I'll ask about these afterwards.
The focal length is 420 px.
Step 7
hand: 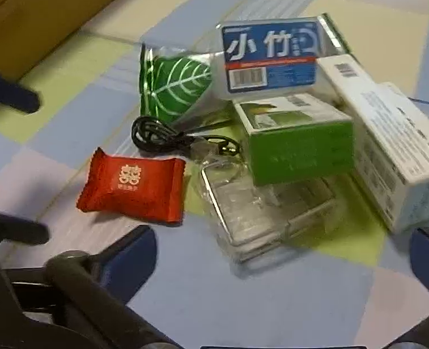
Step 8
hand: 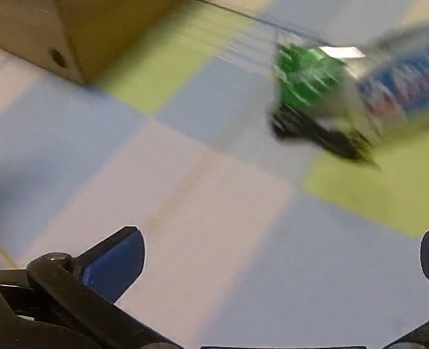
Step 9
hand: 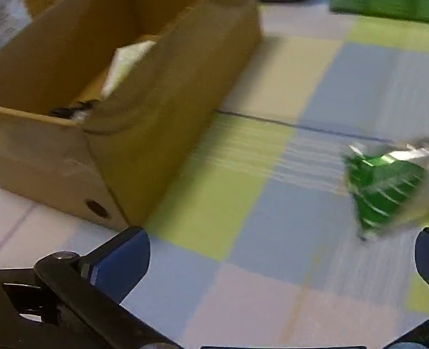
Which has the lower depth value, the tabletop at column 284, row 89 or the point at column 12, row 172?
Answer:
The point at column 12, row 172.
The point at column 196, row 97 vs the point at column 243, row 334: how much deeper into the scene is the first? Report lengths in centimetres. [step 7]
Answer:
Just about 10.2 centimeters.
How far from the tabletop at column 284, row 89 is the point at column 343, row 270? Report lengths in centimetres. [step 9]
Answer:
Estimated: 23.4 centimeters.
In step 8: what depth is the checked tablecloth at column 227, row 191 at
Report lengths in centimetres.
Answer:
It's 31.4 centimeters away.
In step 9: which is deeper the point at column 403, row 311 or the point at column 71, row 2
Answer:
The point at column 71, row 2 is more distant.
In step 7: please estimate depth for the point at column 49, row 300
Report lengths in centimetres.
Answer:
Looks like 8.3 centimeters.
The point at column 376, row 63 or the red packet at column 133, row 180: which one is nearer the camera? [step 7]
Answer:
The red packet at column 133, row 180 is nearer.
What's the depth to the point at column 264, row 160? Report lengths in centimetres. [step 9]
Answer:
I'd estimate 39.5 centimeters.
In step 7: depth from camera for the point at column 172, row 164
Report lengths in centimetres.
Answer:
28.4 centimeters.
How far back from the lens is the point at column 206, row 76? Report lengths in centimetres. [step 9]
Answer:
Depth: 42.2 centimeters.
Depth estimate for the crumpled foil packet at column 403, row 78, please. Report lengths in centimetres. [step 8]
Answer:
29.5 centimeters, roughly.
